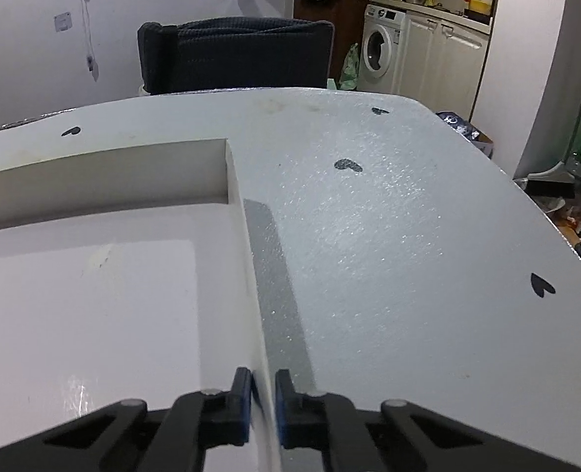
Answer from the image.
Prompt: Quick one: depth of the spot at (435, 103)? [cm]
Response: Approximately 197.4 centimeters.

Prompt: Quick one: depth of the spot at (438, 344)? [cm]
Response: Approximately 19.8 centimeters.

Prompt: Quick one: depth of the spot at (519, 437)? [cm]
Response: Approximately 15.0 centimeters.

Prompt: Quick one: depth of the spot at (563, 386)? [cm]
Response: Approximately 17.5 centimeters.

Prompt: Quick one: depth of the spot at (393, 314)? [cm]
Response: Approximately 21.4 centimeters.

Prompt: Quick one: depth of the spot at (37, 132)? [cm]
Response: Approximately 42.0 centimeters.

